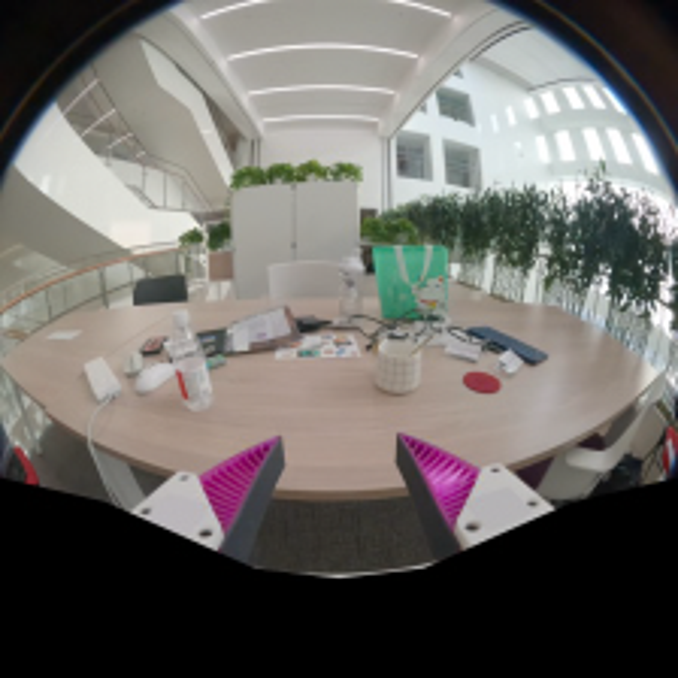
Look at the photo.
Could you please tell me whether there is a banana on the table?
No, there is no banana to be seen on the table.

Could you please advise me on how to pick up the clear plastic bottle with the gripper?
Please grip it gently around its middle and keep it upright, so that the thin plastic isn't crushed.

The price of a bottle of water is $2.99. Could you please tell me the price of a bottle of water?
$2.99

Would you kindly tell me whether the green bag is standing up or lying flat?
The green bag is standing upright on the table.

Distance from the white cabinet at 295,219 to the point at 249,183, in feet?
2.4 ft

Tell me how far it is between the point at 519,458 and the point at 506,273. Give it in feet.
10.5 ft

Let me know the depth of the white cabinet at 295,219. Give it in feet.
9.2 ft

